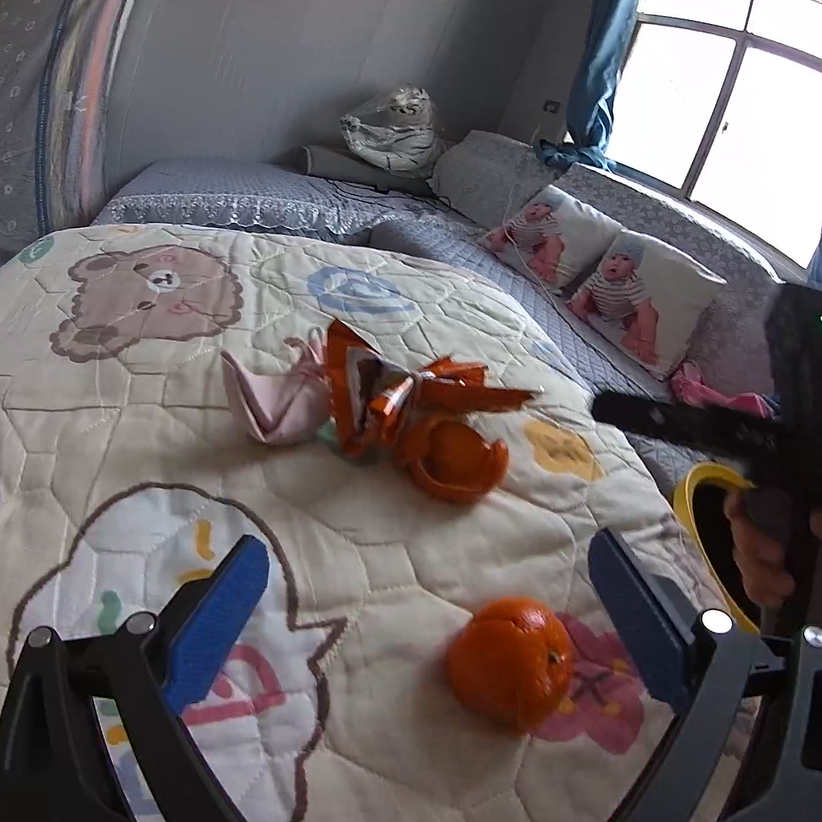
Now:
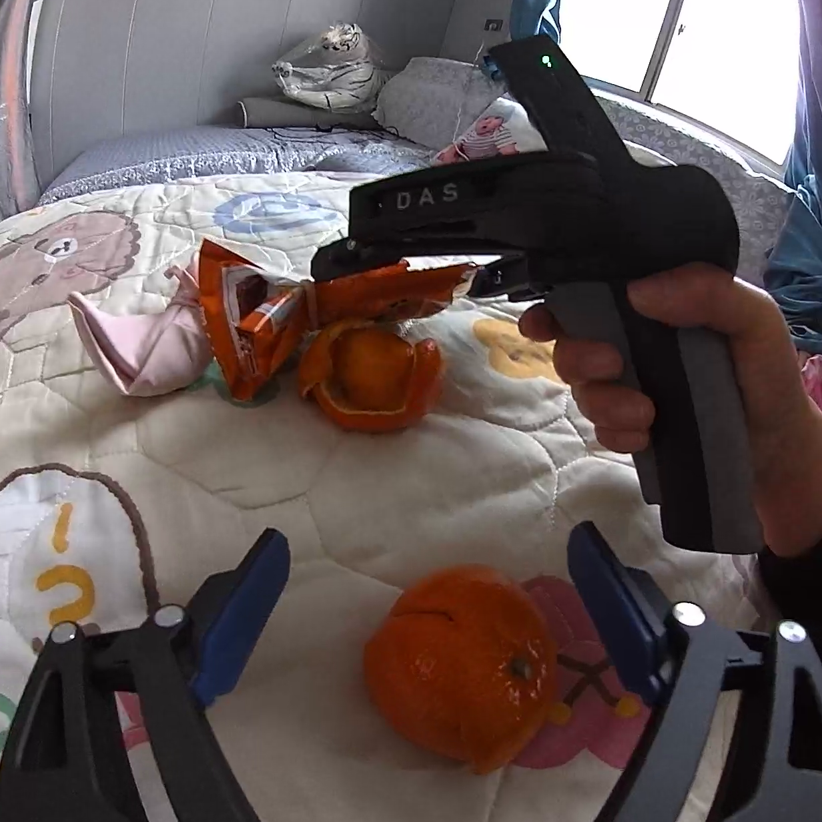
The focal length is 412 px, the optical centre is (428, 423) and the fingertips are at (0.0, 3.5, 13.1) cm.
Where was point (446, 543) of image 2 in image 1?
[499, 585]
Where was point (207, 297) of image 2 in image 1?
[334, 371]
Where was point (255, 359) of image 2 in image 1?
[381, 434]
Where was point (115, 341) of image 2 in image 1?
[258, 398]
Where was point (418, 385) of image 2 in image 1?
[491, 473]
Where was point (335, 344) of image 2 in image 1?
[432, 431]
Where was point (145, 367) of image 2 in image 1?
[281, 424]
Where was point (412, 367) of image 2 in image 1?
[488, 459]
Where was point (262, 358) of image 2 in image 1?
[385, 434]
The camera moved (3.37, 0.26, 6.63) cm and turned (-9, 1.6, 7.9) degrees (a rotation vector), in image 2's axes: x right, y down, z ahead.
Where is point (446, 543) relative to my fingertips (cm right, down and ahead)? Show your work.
In image 1: (499, 585)
Lens distortion: too large to triangulate
Depth ~ 14.5 cm
Right of the camera ~ 0.7 cm
Down from the camera ~ 4.4 cm
From the fingertips = (right, down, depth) - fingertips = (0.7, 4.4, 14.5) - (0.0, 3.5, 13.1) = (0.7, 0.9, 1.4) cm
Between the fingers? maybe
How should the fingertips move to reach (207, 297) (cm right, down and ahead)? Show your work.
In image 1: (334, 371)
Lens distortion: too large to triangulate
Depth ~ 16.5 cm
Right of the camera ~ -10.3 cm
Down from the camera ~ -5.8 cm
From the fingertips = (right, down, depth) - fingertips = (-10.3, -5.8, 16.5) - (0.0, 3.5, 13.1) = (-10.3, -9.3, 3.4) cm
Between the fingers? no
